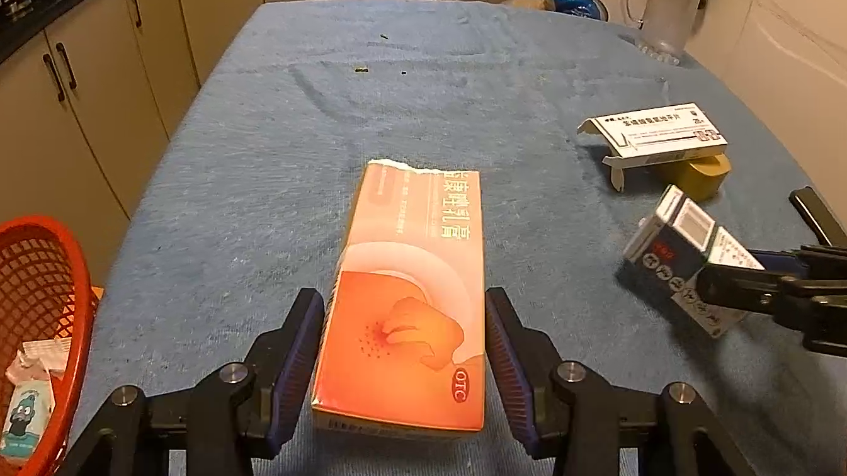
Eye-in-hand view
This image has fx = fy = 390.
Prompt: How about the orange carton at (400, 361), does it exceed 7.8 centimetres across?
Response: No.

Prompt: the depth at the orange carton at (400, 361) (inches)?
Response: Roughly 3.9 inches.

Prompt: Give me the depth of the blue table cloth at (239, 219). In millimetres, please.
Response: Roughly 205 millimetres.

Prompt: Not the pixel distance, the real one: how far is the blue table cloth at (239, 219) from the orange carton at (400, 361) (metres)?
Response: Roughly 0.144 metres.

